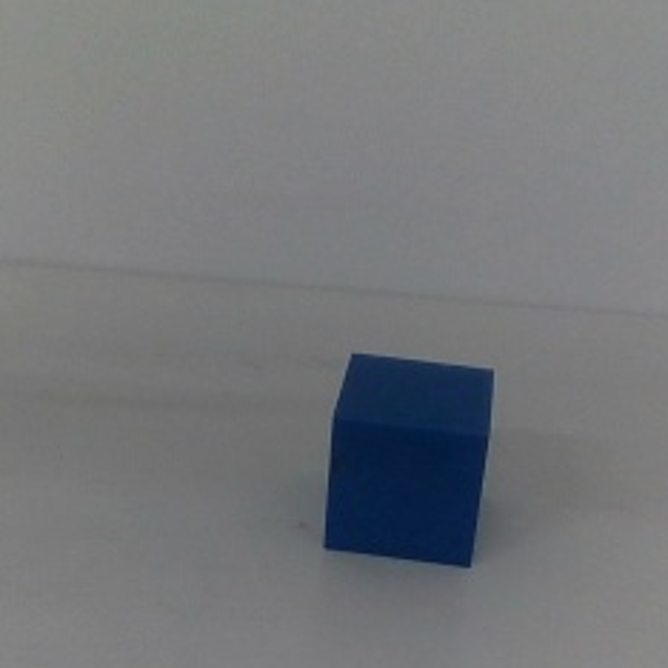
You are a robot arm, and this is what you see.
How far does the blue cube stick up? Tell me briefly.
It stands 1.9 in high.
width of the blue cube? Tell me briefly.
The blue cube: about 2.0 in.
